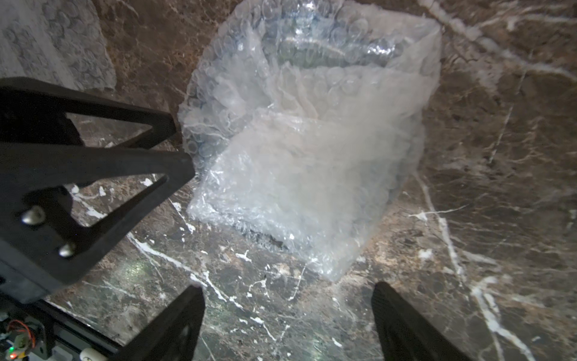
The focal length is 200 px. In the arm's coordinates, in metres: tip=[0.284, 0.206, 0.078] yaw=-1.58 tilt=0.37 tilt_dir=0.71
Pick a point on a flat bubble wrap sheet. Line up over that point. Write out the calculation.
Flat bubble wrap sheet: pixel (56, 41)
Spot straight below the gripper: (309, 231)
Error right in the picture ≈ -0.225 m
Error up in the picture ≈ 0.145 m
Picture right, in the arm's axes = (cos(yaw), sin(yaw)) = (cos(-1.58), sin(-1.58)) = (-0.009, -1.000)
Picture up, in the arm's axes = (-sin(yaw), cos(yaw)) = (1.000, -0.009)
Move = error right × picture right + error up × picture up = -0.225 × (-0.009, -1.000) + 0.145 × (1.000, -0.009) = (0.147, 0.224) m
New position = tip + move = (0.284, 0.206) + (0.147, 0.224) = (0.431, 0.430) m
Distance to move = √(0.147² + 0.224²) = 0.268 m
Lined up to begin with (within 0.02 m)? 0.268 ≥ 0.02, so no
